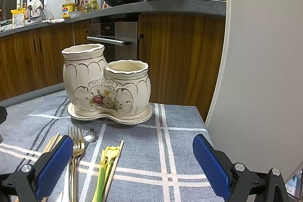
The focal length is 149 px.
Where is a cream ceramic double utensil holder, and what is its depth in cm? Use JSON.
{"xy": [106, 85], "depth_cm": 25.9}
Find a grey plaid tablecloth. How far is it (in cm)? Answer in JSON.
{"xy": [182, 164], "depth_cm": 21.2}
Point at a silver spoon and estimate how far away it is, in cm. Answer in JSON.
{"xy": [65, 200], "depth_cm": 14.8}
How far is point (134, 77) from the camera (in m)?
0.247
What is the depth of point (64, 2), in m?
1.531
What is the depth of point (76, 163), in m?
0.211
